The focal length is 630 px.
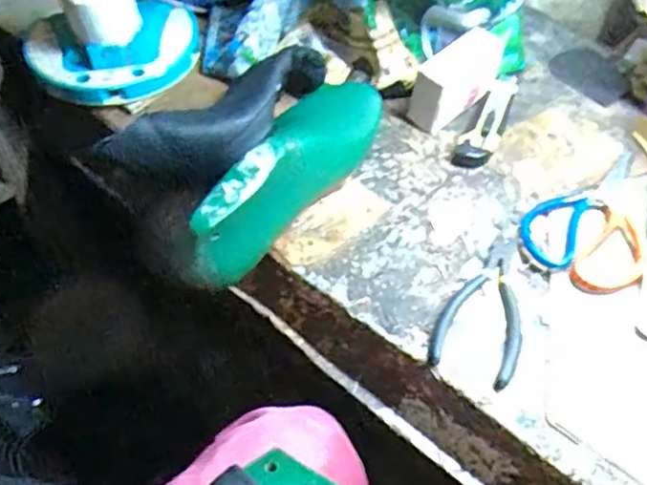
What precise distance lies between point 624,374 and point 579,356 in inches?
1.39

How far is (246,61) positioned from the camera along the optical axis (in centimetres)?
68.3

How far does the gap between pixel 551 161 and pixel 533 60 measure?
0.16m

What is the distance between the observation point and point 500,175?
0.62 m

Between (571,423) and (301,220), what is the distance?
11.13 inches

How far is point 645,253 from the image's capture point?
0.53 meters

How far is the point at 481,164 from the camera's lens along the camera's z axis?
2.048 ft

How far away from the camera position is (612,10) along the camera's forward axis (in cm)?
83.6

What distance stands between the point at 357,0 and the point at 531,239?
0.943ft

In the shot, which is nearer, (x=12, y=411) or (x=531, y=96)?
(x=531, y=96)

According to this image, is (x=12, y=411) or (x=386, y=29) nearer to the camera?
(x=386, y=29)

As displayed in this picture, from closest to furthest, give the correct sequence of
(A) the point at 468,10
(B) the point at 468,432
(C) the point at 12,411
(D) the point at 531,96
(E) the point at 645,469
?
(E) the point at 645,469 → (B) the point at 468,432 → (A) the point at 468,10 → (D) the point at 531,96 → (C) the point at 12,411

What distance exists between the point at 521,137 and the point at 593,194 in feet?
0.36

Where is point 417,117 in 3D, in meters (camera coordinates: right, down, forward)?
(0.098, -0.130, 0.653)

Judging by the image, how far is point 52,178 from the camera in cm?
78.0

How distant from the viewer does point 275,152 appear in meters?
0.50

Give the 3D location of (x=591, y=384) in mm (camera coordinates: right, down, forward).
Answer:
(204, 108, 470)

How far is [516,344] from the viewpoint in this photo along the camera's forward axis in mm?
486

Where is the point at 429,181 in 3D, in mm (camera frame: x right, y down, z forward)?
(105, -60, 616)

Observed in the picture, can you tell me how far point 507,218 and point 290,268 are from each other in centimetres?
20.8

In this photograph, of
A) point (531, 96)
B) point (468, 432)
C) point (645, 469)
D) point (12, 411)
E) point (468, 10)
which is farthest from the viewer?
point (12, 411)

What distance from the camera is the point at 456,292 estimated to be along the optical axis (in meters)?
0.52

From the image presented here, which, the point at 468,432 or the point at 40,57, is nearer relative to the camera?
the point at 468,432
